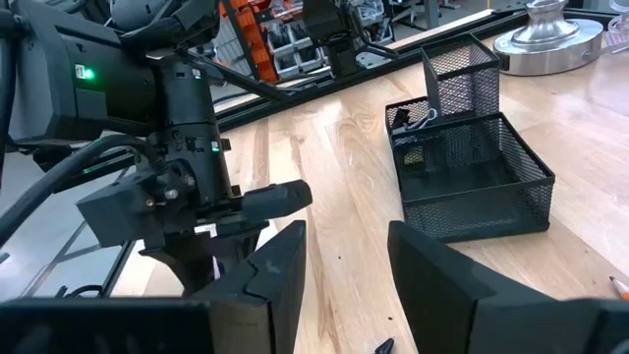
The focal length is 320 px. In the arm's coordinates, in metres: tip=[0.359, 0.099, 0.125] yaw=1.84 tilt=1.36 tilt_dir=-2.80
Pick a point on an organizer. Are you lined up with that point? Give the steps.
Organizer: at (467, 177)
Going straight down, the gripper lands: below the picture
Gap right in the picture ≈ 0.098 m
Gap up in the picture ≈ 0.178 m
Picture right, in the arm's axes = (cos(yaw), sin(yaw)) = (cos(1.84), sin(1.84)) = (-0.266, 0.964)
Picture up, in the arm's axes = (-sin(yaw), cos(yaw)) = (-0.964, -0.266)
Move = gap right × picture right + gap up × picture up = 0.098 × (-0.266, 0.964) + 0.178 × (-0.964, -0.266) = (-0.198, 0.047) m
New position = tip + move = (0.359, 0.099) + (-0.198, 0.047) = (0.161, 0.146) m
Distance to move = √((-0.198)² + 0.047²) = 0.204 m
Lined up (within 0.02 m)? 0.204 ≥ 0.02, so no
